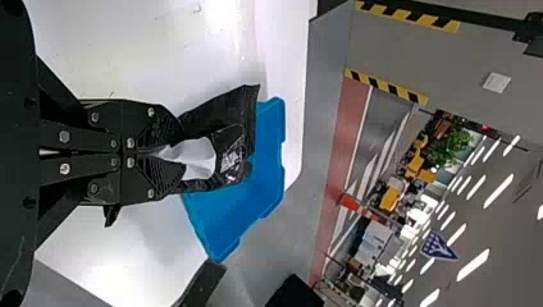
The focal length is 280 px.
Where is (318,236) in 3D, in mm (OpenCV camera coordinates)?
(823, 1486, 4911)

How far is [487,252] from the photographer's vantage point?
468.2 cm

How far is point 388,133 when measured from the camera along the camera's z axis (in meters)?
5.513

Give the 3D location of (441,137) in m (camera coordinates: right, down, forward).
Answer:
(5.497, -0.486, 8.938)

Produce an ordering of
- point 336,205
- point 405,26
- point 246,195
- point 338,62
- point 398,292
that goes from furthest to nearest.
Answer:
point 398,292 > point 336,205 > point 338,62 > point 405,26 > point 246,195

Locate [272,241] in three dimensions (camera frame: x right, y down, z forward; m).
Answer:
(0.004, 1.075, 3.347)

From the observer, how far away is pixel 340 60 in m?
2.491

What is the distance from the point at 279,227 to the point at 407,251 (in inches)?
241.02

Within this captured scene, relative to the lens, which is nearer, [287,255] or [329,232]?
[287,255]

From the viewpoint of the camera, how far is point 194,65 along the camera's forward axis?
40.6 cm

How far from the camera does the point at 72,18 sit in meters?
0.271

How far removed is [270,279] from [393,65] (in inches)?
125.37

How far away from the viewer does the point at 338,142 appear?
3.530 metres

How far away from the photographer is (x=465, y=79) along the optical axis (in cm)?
202.9

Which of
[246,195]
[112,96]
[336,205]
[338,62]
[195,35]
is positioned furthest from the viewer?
[336,205]

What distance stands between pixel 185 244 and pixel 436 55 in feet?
7.408

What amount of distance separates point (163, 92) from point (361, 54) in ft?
7.829

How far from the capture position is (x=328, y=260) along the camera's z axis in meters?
6.756

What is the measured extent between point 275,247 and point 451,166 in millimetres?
7889

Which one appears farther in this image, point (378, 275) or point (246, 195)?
point (378, 275)

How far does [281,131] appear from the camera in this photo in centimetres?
54.9

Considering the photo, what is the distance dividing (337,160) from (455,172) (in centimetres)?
696.9

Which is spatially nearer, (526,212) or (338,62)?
(338,62)
